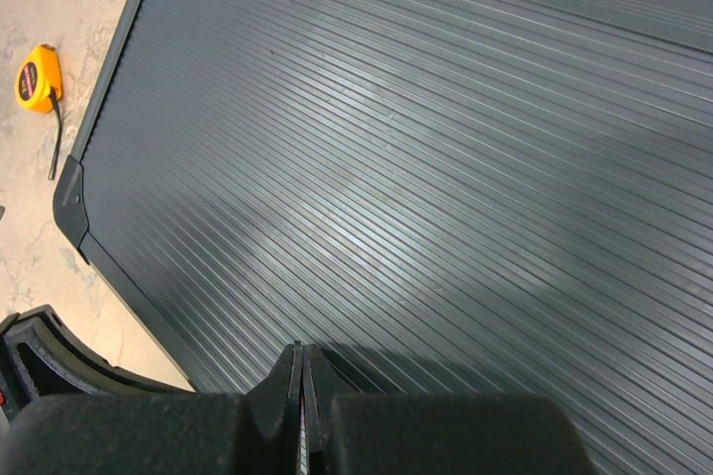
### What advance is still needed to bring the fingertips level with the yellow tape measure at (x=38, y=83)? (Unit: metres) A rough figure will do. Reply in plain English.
Moving straight along its axis, the tool tip reaches the level of the yellow tape measure at (x=38, y=83) after 0.35 m.

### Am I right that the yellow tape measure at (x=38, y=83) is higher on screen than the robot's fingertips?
Yes.

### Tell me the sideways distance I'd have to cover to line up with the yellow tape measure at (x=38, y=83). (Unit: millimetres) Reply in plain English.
Measured left/right from the fingertips, the yellow tape measure at (x=38, y=83) sits 267 mm left.

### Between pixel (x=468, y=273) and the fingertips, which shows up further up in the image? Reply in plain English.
Pixel (x=468, y=273) is further up in the image.

